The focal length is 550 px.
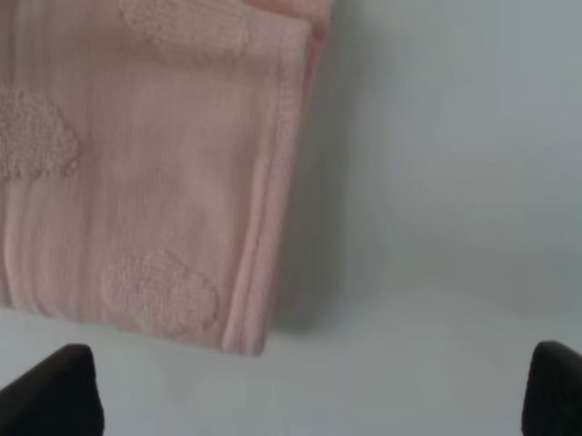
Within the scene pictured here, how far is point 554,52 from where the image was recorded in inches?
6.78

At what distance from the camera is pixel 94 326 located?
0.203 m

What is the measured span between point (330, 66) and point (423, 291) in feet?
0.271

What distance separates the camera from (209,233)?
0.580 ft

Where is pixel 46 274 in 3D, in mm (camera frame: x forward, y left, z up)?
(184, 81, -18)

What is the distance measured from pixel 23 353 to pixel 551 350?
7.04 inches

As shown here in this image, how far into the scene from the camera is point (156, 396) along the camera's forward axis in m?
0.209

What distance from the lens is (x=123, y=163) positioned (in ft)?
0.566

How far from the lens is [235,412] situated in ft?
0.681

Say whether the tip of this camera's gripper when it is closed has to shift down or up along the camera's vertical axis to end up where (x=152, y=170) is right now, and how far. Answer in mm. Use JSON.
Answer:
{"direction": "up", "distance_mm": 45}

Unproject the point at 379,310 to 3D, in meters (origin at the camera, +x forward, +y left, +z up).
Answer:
(0.196, -0.031, -0.032)

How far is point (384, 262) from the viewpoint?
19.2 cm

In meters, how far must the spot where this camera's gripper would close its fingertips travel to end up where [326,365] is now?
0.087

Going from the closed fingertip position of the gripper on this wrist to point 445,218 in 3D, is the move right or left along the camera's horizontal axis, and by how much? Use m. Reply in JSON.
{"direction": "right", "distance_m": 0.049}

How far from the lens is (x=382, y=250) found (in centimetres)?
19.1

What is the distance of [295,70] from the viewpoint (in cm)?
16.0

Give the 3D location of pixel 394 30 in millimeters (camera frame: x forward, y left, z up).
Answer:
(172, -31, 59)

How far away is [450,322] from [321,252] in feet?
0.172

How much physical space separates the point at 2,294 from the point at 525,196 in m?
0.177

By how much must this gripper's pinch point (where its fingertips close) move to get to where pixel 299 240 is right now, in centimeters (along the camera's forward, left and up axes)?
(7.0, 0.0, 2.3)

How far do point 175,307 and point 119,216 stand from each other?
0.112 ft

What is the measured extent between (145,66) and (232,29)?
2.8cm
